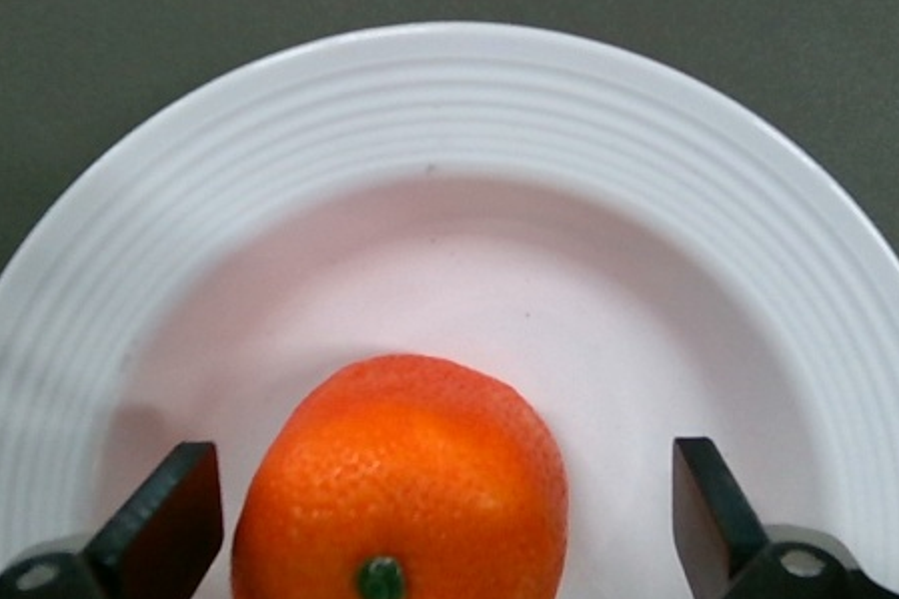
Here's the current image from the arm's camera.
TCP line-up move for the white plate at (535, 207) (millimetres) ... 18 right, 59 up
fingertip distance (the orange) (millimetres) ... 37
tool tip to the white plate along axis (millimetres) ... 13
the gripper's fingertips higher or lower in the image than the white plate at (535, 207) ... lower
